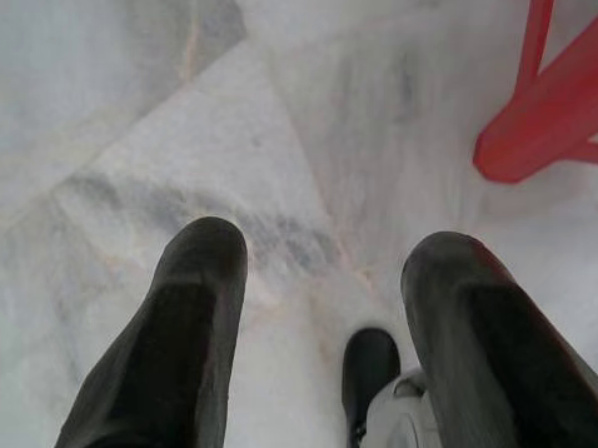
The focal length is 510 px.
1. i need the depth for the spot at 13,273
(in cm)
70.9cm, roughly.
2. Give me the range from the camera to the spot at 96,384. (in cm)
The depth is 6.3cm.
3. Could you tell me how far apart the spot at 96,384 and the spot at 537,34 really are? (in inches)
It's about 25.0in.
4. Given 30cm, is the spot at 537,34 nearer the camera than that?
no
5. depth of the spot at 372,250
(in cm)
Approximately 67.4cm.
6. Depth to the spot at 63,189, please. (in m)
Somewhere near 0.721m.
